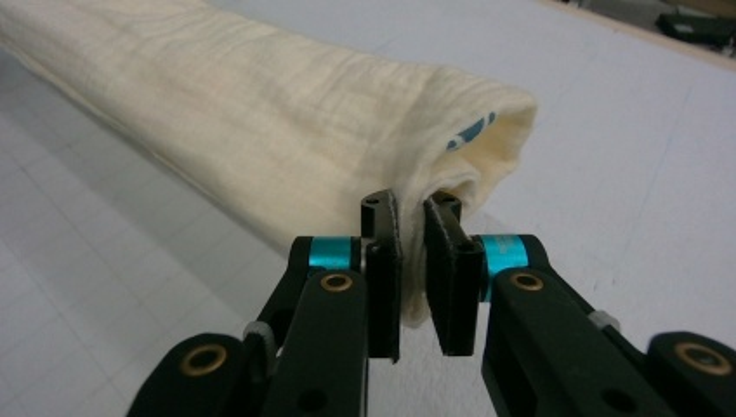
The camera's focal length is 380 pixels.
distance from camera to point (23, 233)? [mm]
177
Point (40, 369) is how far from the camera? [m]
0.141
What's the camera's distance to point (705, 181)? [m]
0.221
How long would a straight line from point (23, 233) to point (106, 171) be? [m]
0.046
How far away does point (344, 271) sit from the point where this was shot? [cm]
7.3
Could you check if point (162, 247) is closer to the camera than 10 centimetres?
no
